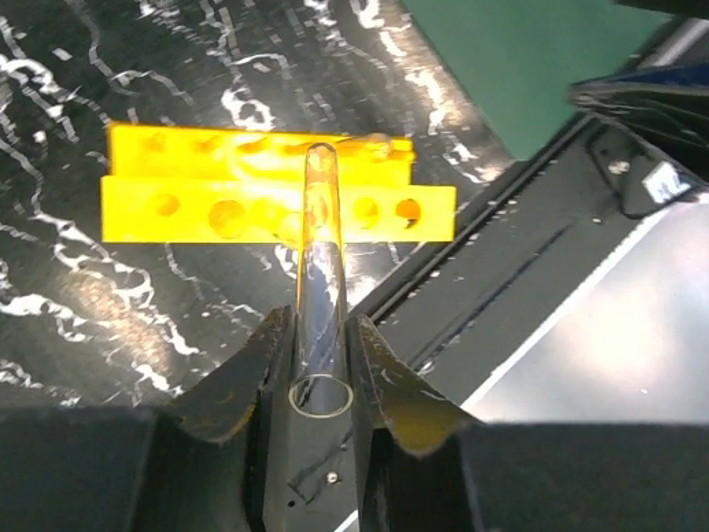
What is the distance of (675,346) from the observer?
59.7 cm

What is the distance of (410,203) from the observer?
1.221 feet

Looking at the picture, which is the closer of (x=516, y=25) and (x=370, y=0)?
(x=370, y=0)

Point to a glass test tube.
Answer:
(320,262)

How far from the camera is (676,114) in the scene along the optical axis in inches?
9.18

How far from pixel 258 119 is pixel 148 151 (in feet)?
0.29

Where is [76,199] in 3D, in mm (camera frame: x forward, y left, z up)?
(378, 203, 48)

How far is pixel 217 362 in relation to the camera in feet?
1.42

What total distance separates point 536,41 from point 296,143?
0.24m

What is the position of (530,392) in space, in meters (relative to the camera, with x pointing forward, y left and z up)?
(0.541, -0.174, -0.126)

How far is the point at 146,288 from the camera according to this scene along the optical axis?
0.41 m

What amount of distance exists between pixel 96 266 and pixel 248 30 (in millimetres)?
212

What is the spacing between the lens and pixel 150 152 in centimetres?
37.5

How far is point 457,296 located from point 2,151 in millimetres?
382

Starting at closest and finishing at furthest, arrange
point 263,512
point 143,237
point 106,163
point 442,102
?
point 263,512, point 143,237, point 106,163, point 442,102

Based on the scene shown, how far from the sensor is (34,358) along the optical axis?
386 millimetres

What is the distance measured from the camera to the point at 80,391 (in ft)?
1.32
